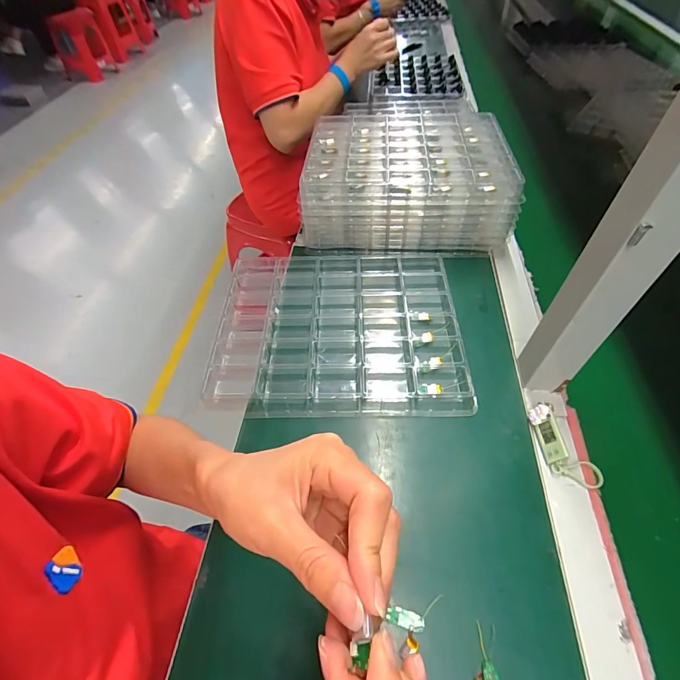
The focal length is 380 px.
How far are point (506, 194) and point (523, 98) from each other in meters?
0.88

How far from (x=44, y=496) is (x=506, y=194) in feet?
1.85

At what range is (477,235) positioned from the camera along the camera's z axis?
53.8 centimetres

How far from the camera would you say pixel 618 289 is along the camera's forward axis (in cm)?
30.1

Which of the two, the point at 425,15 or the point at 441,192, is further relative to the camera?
the point at 425,15

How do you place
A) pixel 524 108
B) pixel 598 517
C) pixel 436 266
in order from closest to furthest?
pixel 598 517 → pixel 436 266 → pixel 524 108

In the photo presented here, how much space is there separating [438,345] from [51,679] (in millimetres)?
420

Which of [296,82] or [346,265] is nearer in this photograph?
[346,265]

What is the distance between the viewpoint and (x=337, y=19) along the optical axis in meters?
1.15

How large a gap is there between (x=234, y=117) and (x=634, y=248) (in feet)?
2.71

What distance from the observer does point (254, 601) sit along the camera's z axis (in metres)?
0.30

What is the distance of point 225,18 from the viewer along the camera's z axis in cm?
74.1

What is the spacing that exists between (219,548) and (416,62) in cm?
117.9

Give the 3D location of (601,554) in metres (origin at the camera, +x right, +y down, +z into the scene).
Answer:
(0.220, 0.181, 0.320)

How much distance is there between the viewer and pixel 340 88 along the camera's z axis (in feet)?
2.69

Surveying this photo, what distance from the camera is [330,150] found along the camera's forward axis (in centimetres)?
58.1

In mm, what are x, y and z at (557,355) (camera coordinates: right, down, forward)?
(214, 16, 374)

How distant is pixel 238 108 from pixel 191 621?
2.894 feet

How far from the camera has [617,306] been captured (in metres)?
0.32

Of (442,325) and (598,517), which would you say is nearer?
(598,517)

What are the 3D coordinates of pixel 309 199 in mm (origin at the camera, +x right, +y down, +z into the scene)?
(-42, -190, 515)

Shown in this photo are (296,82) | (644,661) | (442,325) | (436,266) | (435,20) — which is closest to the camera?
(644,661)

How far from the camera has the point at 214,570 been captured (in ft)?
1.04
